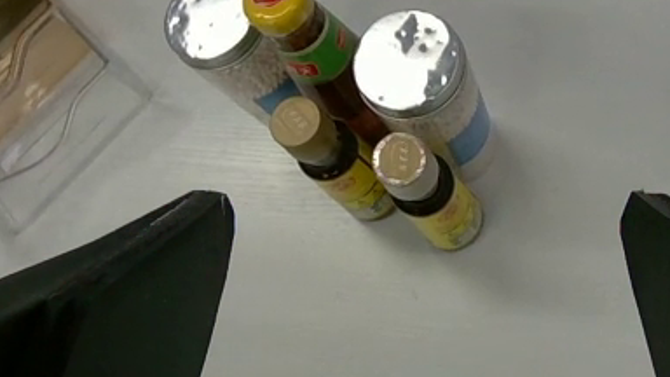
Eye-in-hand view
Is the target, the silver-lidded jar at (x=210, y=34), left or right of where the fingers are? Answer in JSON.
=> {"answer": "left"}
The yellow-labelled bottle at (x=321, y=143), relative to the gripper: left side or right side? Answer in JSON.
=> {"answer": "left"}
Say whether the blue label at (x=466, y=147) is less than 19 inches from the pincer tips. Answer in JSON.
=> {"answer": true}
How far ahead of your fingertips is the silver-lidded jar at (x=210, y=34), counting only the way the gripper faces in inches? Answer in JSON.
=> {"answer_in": 7.8}
